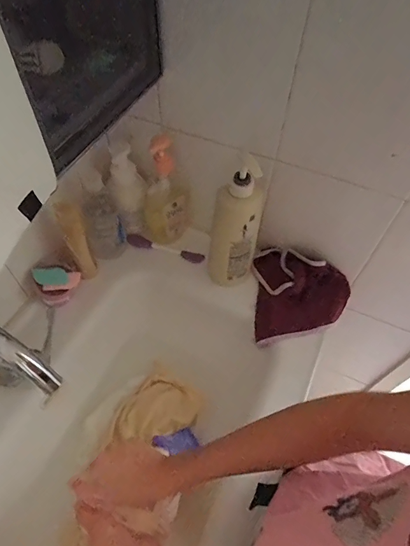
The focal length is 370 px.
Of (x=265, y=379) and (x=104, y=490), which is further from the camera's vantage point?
(x=265, y=379)

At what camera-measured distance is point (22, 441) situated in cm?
58.7

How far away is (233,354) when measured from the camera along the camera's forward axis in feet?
2.234

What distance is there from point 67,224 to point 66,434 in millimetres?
352

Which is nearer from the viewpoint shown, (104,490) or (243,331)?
(104,490)

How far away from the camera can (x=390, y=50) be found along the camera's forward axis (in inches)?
12.71

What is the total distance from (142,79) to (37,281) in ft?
1.183

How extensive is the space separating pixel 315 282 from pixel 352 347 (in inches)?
9.59

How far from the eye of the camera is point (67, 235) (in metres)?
0.624

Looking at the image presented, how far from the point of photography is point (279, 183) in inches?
23.91

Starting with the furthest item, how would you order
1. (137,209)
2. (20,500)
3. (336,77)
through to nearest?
(137,209)
(20,500)
(336,77)

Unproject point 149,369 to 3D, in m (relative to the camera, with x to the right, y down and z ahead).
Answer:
(-0.109, 0.189, 0.729)

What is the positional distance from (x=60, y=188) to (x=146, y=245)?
0.205m

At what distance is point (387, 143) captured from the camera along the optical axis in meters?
0.454

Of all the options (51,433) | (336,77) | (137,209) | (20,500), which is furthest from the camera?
(137,209)

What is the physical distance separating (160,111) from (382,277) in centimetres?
49.5

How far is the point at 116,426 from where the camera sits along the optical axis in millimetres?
642

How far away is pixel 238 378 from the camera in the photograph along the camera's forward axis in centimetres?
67.4

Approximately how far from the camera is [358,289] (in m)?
0.737

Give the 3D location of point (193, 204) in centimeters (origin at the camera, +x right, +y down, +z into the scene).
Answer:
(-2.1, -12.9, 69.8)

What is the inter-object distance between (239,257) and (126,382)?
1.087 ft

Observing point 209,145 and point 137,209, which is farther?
point 137,209

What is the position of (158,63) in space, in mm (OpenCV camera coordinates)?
(-64, -286, 506)
